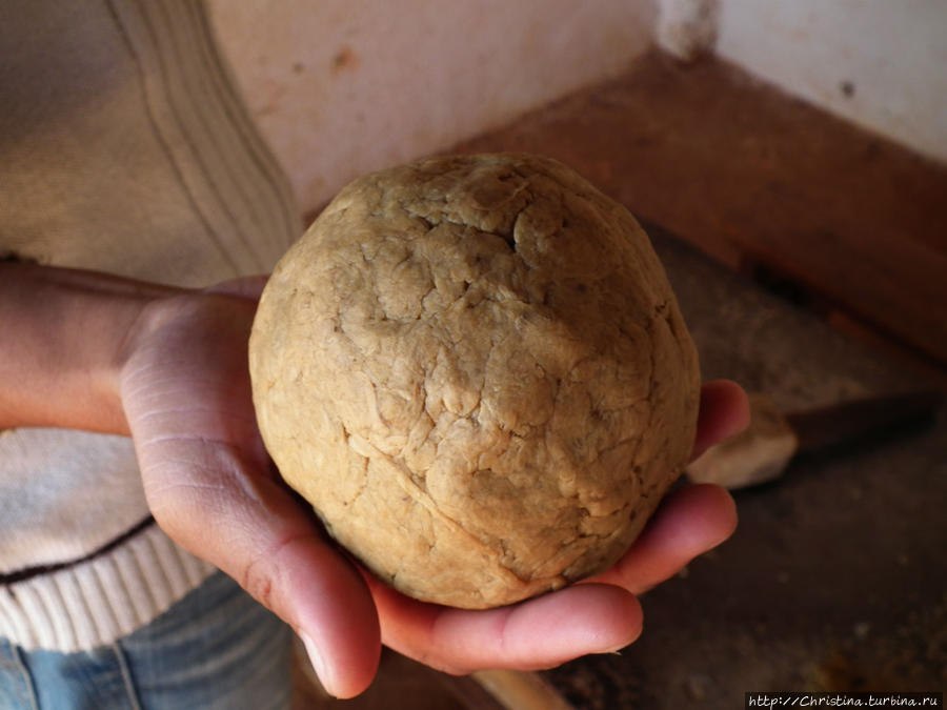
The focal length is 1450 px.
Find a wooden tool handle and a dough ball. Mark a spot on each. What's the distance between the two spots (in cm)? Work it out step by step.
Wooden tool handle: pixel (749, 450), depth ≈ 59.9 cm
Dough ball: pixel (475, 376), depth ≈ 38.8 cm
Difference across the image ≈ 11.8 cm
Depth difference = 59.9 − 38.8 = 21.1 cm
Total distance = √(difference across the image² + depth difference²) = √(11.8² + 21.1²) = 24.2 cm
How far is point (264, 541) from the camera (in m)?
0.393
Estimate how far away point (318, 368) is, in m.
0.401
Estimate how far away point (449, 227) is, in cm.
40.5
